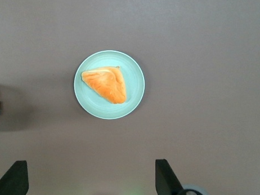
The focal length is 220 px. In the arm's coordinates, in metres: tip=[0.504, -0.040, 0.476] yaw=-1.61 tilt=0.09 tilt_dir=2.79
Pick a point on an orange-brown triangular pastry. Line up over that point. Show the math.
Orange-brown triangular pastry: at (105, 84)
Where the gripper would land: (108, 68)
Error right in the picture ≈ -0.007 m
Error up in the picture ≈ -0.039 m
Picture right, in the arm's axes = (cos(yaw), sin(yaw)) = (cos(-1.61), sin(-1.61)) = (-0.039, -0.999)
Picture up, in the arm's axes = (-sin(yaw), cos(yaw)) = (0.999, -0.039)
Move = error right * picture right + error up * picture up = -0.007 * (-0.039, -0.999) + (-0.039) * (0.999, -0.039) = (-0.039, 0.009) m
Goal = tip + move = (0.504, -0.040) + (-0.039, 0.009) = (0.465, -0.031) m
Length of the move = sqrt((-0.039)^2 + 0.009^2) = 0.040 m
Lined up before moving (within 0.02 m)? 0.040 >= 0.02, so no
